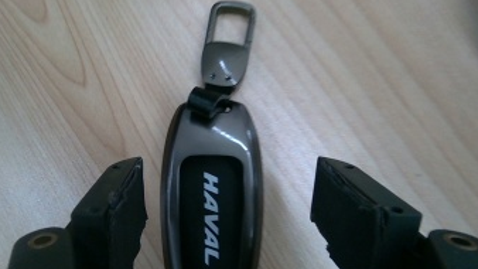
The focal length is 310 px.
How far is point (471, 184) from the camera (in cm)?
13.3
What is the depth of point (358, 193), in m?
0.078
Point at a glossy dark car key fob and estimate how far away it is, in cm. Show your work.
Position in the image: (211, 190)
Edges: (161, 203), (262, 203)
Size in the image = 262 - 161 = 101 px
Actual size ≈ 3.9 cm
Depth = focal length · actual size / size in the image = 310 · 3.9 / 101 = 12.0 cm
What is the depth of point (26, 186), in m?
0.143
